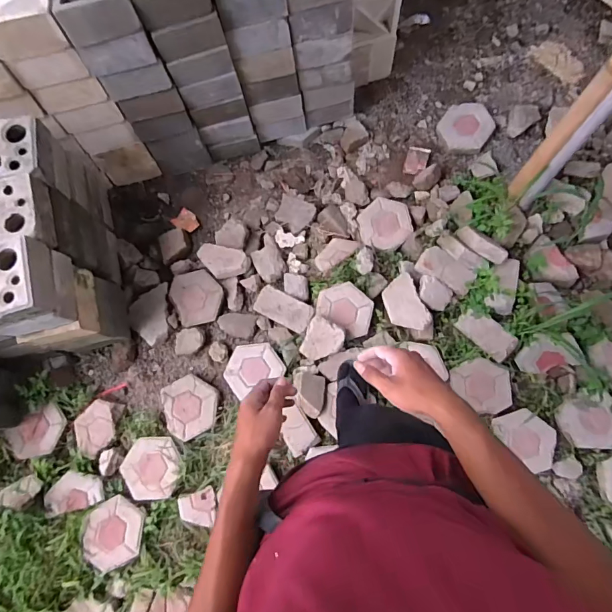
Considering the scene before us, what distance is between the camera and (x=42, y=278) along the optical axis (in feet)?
3.612

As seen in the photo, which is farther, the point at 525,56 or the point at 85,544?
the point at 525,56

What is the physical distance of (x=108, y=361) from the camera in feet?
5.011

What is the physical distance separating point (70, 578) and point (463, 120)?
2.142 meters

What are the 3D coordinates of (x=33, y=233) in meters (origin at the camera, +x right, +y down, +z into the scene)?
(-0.743, -0.198, 1.123)

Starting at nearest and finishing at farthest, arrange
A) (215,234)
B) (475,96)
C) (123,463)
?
(123,463) → (215,234) → (475,96)

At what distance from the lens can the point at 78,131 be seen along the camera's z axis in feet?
4.713

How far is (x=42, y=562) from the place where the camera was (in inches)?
50.85

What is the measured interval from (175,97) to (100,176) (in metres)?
0.442

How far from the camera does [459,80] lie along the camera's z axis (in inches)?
70.94

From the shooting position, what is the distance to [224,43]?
4.200 feet

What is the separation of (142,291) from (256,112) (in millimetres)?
814

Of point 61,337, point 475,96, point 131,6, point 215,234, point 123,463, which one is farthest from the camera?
point 475,96

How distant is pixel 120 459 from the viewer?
1.413 meters

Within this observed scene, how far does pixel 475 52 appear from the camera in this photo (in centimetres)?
183.9

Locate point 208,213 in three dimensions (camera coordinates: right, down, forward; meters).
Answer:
(-0.396, -0.375, 1.674)

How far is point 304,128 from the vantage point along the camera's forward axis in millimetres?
1694

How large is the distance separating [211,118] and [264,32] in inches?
13.98

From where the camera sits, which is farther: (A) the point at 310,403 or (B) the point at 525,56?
(B) the point at 525,56

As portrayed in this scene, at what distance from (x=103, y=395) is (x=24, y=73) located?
3.451 feet

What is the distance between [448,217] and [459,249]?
164 millimetres

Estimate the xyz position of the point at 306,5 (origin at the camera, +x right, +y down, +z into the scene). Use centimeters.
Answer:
(0.1, -90.0, 123.3)

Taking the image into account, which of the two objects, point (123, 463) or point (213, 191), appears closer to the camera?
point (123, 463)
